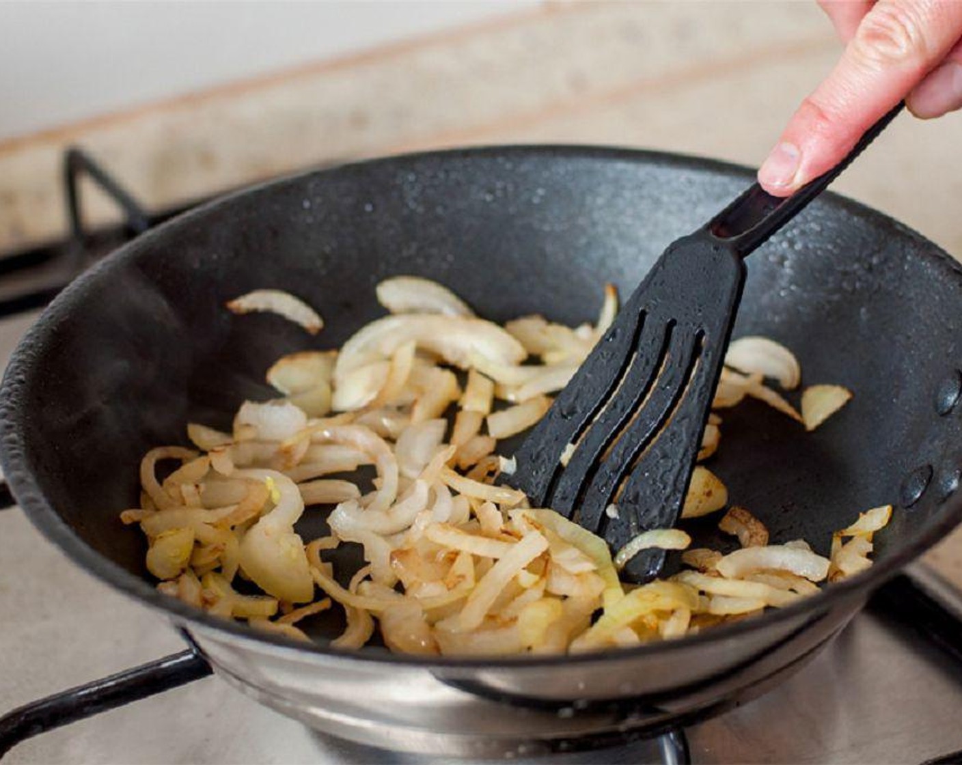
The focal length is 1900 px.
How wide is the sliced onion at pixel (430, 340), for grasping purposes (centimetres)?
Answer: 1.3
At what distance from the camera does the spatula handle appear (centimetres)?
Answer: 55.1
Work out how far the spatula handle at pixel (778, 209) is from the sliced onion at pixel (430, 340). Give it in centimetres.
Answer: 15.2
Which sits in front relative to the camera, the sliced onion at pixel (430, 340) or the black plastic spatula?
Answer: black plastic spatula
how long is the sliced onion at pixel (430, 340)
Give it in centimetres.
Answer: 5.9
